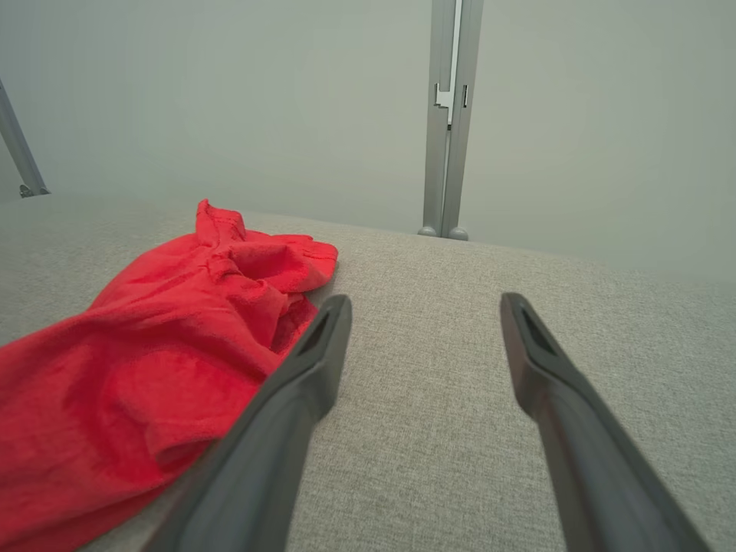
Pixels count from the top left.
1. The spot at (127, 68) closer than 200 cm to the lens?
Yes.
2. Depth-wise, which is further back, the spot at (520, 363) or the spot at (461, 182)?
The farther one is the spot at (461, 182).
3. From the camera's point of view, is the spot at (452, 150) more than 86 cm away?
No.
4. How far back from the spot at (370, 23) is the spot at (81, 64) along the optical axis?
17.7 cm more distance.
5. For the log: distance between the spot at (81, 64) and the spot at (461, 182)?
About 74.9 cm.
